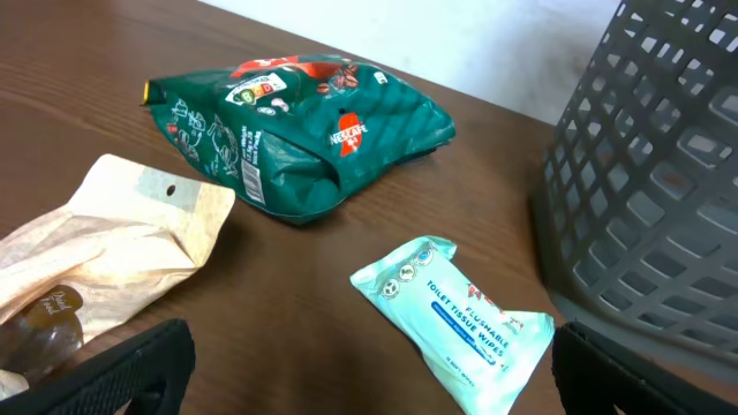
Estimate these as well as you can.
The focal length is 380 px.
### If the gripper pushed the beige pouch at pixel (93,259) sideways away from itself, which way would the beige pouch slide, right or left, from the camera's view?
left

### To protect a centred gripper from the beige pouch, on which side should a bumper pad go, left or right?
left

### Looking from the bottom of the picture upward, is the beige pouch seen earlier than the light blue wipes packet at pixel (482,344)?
no

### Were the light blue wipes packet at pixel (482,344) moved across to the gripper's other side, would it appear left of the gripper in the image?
yes

